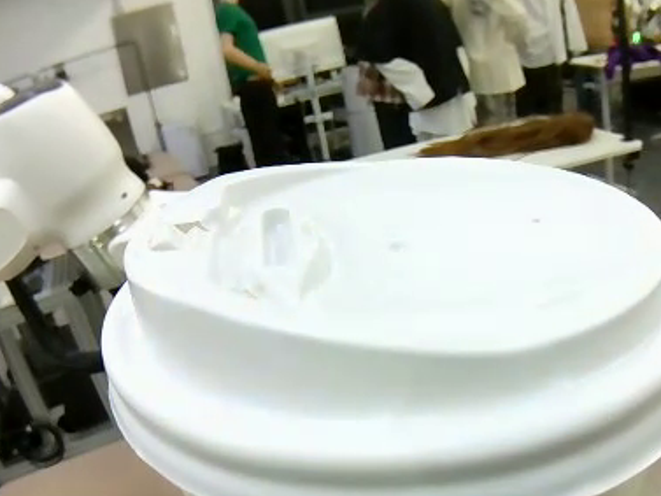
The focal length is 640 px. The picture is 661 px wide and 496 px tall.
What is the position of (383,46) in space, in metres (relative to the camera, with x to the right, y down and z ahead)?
(0.229, -0.936, 2.854)

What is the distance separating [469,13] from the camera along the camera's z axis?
316.7 cm

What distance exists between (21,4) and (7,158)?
563.2 cm

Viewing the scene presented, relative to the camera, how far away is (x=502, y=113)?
3.458 m

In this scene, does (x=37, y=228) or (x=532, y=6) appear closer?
(x=37, y=228)

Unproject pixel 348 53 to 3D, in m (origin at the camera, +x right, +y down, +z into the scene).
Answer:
(0.131, -1.692, 5.378)

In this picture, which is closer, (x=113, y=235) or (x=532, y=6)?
(x=113, y=235)

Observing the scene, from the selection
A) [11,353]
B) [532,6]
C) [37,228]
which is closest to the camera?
[37,228]

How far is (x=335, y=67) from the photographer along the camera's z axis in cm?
489.9

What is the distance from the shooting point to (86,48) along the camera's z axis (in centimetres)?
539.6

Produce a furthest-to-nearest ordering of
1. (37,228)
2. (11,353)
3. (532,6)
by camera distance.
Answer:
(532,6) → (11,353) → (37,228)

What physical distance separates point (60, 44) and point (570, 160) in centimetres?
496.2

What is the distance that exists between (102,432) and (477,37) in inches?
103.81

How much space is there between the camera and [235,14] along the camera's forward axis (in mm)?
3997

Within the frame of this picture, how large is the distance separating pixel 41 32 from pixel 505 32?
4.107m

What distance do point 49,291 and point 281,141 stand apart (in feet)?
8.752

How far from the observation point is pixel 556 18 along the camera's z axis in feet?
13.584

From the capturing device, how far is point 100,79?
5.533m

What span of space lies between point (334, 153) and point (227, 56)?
1.237 meters

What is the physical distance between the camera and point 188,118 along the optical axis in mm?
5992

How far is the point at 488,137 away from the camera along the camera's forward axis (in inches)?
79.12

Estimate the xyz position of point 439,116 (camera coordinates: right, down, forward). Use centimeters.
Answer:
(50.1, -62.5, 293.8)

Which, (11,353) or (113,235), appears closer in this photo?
(113,235)
